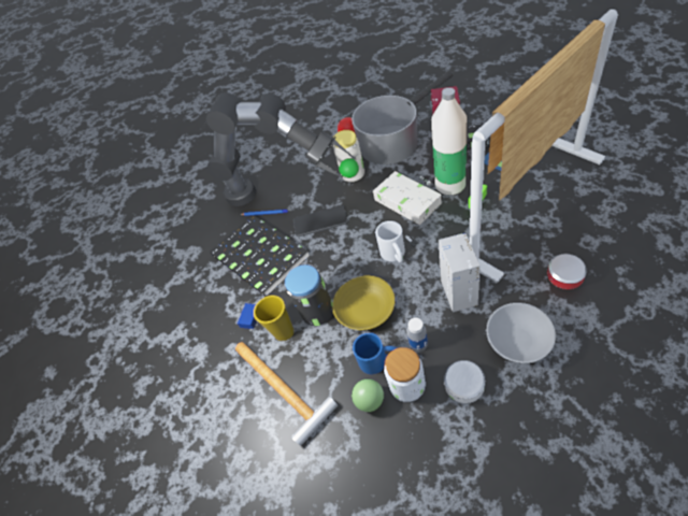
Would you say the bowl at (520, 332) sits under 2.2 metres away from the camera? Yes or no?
yes
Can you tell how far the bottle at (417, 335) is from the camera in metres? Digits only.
0.98
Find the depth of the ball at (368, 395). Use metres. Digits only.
0.94
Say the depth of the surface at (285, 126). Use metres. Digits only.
1.25
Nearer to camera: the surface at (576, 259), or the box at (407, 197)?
surface at (576, 259)
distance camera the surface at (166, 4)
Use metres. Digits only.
2.51
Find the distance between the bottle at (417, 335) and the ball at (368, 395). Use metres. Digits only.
0.16
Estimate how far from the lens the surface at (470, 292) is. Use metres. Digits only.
1.02
